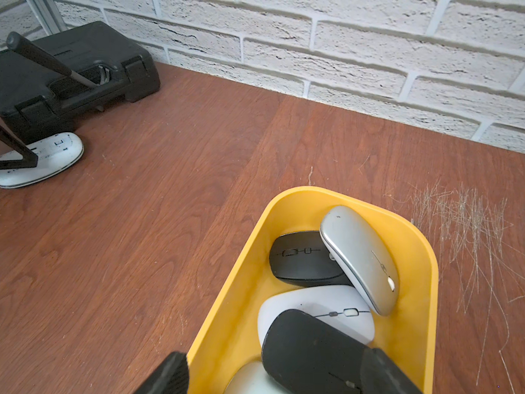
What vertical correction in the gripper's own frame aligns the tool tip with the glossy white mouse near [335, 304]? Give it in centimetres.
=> Down 8.7 cm
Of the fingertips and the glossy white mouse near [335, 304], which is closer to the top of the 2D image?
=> The glossy white mouse near [335, 304]
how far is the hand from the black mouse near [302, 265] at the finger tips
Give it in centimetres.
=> Approximately 17.1 cm
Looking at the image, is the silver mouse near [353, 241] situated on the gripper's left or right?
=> Right
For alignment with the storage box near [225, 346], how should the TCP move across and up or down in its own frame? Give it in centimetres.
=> Left 4.9 cm, then down 11.5 cm
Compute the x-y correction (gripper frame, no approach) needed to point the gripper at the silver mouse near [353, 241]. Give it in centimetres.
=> Right 7.0 cm, then down 3.5 cm
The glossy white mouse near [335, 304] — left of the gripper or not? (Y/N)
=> N
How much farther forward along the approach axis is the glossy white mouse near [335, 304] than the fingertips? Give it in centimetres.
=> Approximately 12.2 cm
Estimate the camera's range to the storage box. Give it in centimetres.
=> Approximately 23.7 cm
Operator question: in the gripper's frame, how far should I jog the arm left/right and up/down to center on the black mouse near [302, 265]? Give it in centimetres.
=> Right 2.5 cm, then down 6.8 cm
